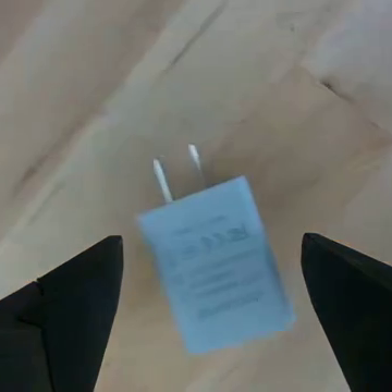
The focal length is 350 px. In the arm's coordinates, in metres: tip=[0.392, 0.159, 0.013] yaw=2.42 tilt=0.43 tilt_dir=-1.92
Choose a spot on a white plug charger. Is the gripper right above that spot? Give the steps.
White plug charger: at (215, 267)
Spot straight below the gripper: (220, 251)
Gap right in the picture: about -0.002 m
Gap up in the picture: about -0.006 m
Picture right, in the arm's axes = (cos(yaw), sin(yaw)) = (cos(2.42), sin(2.42)) = (-0.751, 0.661)
Picture up, in the arm's axes = (-sin(yaw), cos(yaw)) = (-0.661, -0.751)
Move = gap right * picture right + gap up * picture up = -0.002 * (-0.751, 0.661) + (-0.006) * (-0.661, -0.751) = (0.005, 0.003) m
Goal = tip + move = (0.392, 0.159) + (0.005, 0.003) = (0.397, 0.162) m
Distance to move = sqrt(0.005^2 + 0.003^2) = 0.006 m
Lined up (within 0.02 m)? 0.006 < 0.02, so yes
